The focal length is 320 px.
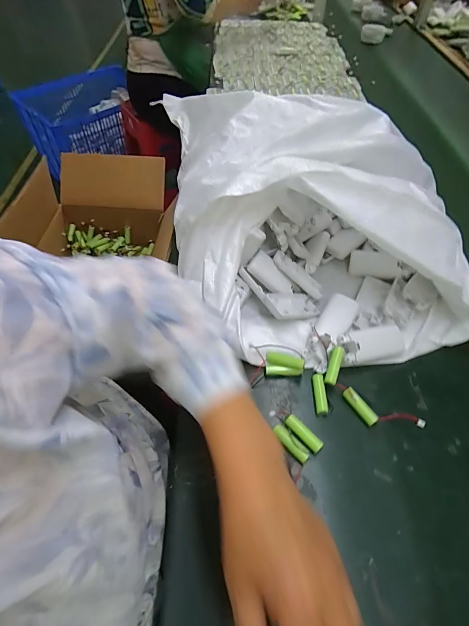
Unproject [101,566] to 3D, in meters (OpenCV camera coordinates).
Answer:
(-0.085, 0.163, 0.206)

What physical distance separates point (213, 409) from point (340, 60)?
1.27 m

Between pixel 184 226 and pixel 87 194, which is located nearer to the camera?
pixel 184 226

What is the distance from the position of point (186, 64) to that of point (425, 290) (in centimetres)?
123.2

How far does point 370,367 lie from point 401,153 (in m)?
0.35

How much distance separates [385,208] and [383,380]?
0.22 metres

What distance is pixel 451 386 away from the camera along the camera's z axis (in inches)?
16.11

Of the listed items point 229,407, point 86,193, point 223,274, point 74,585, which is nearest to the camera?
point 74,585

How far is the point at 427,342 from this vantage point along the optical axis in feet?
1.44

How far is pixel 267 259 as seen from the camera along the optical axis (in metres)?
0.49

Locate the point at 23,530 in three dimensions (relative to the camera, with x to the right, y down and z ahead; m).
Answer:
(-0.120, 0.124, 0.185)

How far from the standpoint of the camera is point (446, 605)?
287 millimetres

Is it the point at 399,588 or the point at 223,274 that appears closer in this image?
the point at 399,588

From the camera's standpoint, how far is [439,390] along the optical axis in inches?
16.02

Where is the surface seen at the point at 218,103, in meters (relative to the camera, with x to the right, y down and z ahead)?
(-0.029, -0.396, 0.625)

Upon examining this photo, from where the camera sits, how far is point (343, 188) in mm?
382

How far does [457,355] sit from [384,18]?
1.61 meters

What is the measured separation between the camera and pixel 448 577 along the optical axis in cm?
29.9

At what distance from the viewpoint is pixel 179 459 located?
1.220 ft

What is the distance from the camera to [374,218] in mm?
395

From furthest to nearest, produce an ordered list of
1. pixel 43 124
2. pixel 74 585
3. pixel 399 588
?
pixel 43 124
pixel 399 588
pixel 74 585

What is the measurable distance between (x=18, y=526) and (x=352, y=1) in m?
2.12

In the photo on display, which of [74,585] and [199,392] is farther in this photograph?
[199,392]
